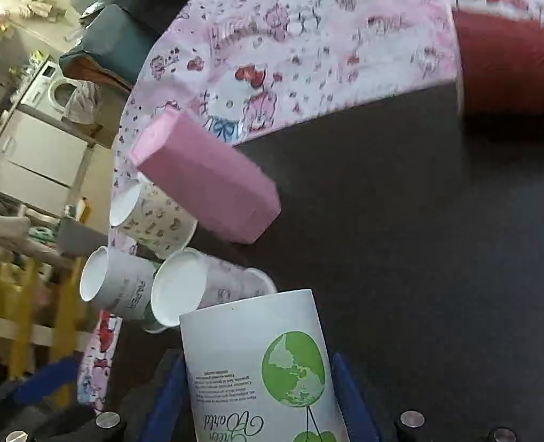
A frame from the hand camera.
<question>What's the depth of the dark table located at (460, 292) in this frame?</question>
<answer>Approximately 0.175 meters.</answer>
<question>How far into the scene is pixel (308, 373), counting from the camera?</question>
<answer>Roughly 0.099 meters from the viewpoint.</answer>
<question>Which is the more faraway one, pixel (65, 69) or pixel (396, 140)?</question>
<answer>Pixel (65, 69), by depth.</answer>
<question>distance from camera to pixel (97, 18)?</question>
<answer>It's roughly 0.507 meters from the lens.</answer>
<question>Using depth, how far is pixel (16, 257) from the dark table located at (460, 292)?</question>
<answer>It's about 2.441 meters.</answer>
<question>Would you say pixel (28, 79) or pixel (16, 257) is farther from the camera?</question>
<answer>pixel (28, 79)</answer>
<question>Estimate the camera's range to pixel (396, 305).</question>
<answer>That's 0.195 meters.</answer>
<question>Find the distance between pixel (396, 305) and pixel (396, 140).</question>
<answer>It's about 0.134 meters.</answer>
